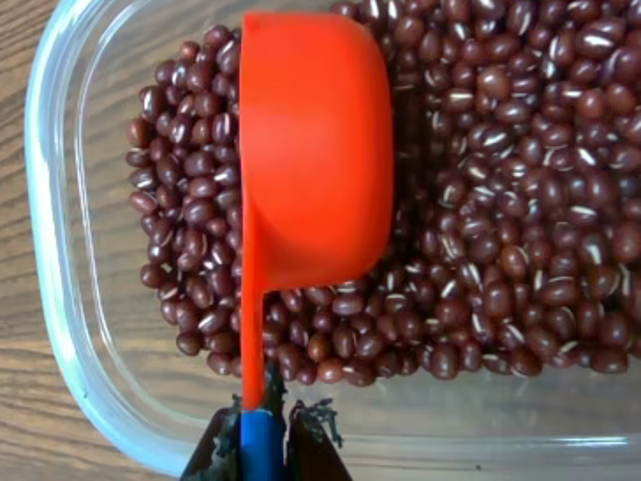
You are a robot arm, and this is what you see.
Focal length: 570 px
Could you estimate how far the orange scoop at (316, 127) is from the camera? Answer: 0.104 m.
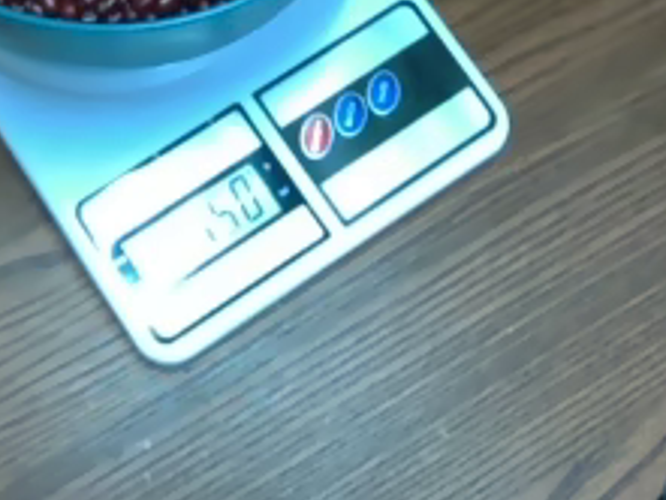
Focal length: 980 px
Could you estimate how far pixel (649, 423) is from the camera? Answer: 0.347 m.
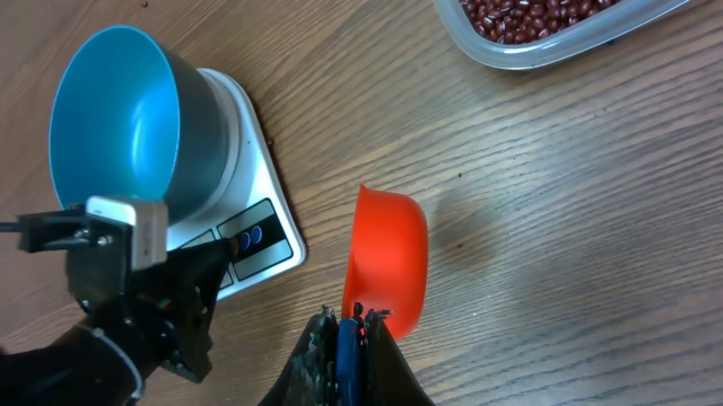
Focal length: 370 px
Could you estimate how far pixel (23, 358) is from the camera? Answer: 0.184 m.
